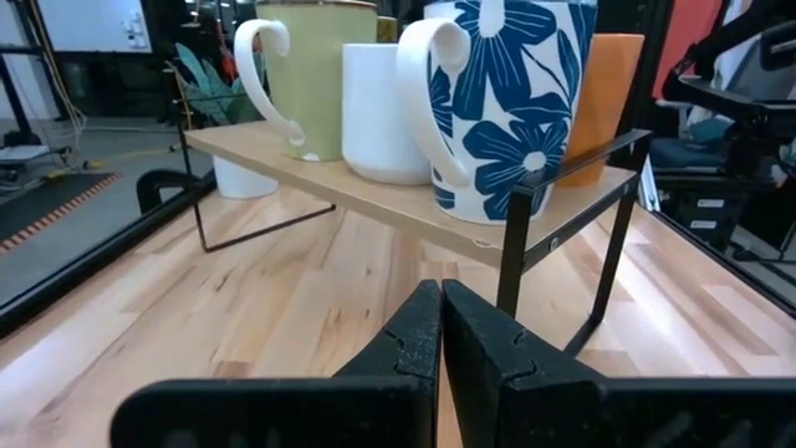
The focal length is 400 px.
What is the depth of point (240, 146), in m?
0.392
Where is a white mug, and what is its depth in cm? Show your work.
Position in the image: (382, 154)
Edge pixels: (386, 44), (386, 182)
Span in the image = 182 - 44 = 138 px
Physical span: about 8.9 cm
Distance from the camera = focal length * physical span / span in the image = 400 * 8.9 / 138 = 25.8 cm
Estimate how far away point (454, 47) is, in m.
0.185
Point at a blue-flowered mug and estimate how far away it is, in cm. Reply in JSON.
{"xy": [490, 93], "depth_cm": 19.2}
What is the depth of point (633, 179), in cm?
31.7
